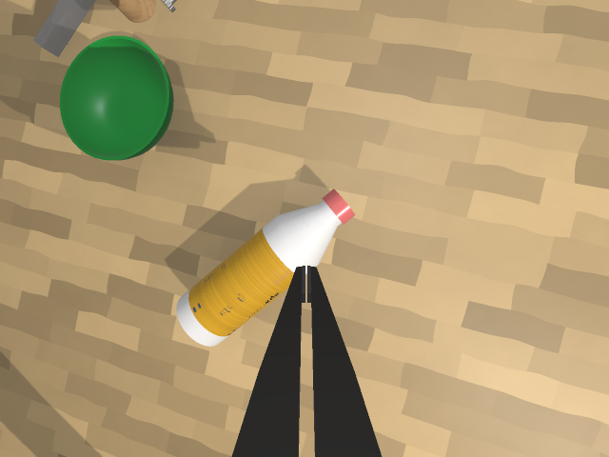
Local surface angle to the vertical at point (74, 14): 0°
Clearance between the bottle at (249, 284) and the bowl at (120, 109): 0.133 meters
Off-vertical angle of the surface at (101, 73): 41°
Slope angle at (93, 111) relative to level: 42°
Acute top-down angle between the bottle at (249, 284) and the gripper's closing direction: 39°
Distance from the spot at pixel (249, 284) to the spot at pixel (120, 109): 0.251 meters
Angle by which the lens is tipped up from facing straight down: 8°
